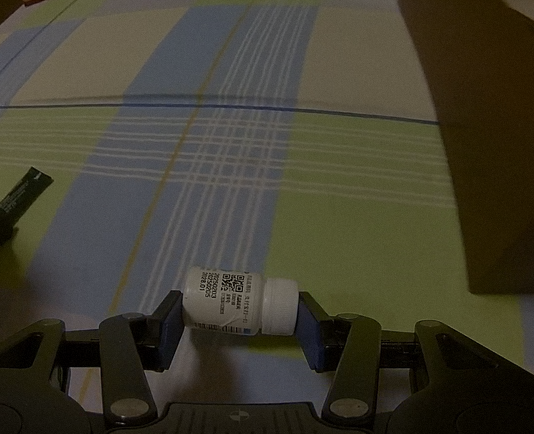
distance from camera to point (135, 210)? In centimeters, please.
22.5
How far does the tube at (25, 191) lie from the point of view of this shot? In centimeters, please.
23.0
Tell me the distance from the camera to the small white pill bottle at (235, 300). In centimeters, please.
13.4
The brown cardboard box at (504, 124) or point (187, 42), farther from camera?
point (187, 42)
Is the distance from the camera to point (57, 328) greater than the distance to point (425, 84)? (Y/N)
N.
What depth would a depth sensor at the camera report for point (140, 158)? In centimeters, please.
25.1
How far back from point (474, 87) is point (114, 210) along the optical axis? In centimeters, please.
4.6
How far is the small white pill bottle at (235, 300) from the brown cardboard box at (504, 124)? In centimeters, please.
14.3
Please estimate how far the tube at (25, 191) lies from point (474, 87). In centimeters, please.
30.2
